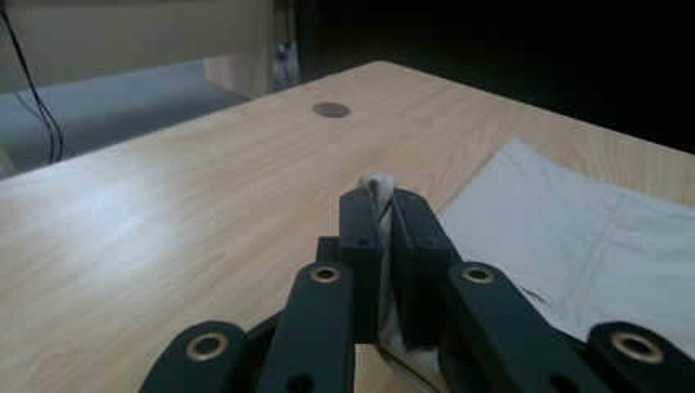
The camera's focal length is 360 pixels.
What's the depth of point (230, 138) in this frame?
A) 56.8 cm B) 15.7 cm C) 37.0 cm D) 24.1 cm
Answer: C) 37.0 cm
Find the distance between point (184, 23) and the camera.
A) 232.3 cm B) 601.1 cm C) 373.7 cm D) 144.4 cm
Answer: D) 144.4 cm
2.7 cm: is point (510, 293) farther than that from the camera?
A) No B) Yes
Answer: B) Yes
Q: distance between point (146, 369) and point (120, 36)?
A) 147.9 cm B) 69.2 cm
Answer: A) 147.9 cm
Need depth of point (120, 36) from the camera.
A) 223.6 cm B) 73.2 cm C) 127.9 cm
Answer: C) 127.9 cm
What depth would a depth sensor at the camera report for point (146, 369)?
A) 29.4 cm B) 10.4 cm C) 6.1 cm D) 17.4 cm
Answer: D) 17.4 cm
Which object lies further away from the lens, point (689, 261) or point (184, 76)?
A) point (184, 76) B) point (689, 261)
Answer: A) point (184, 76)
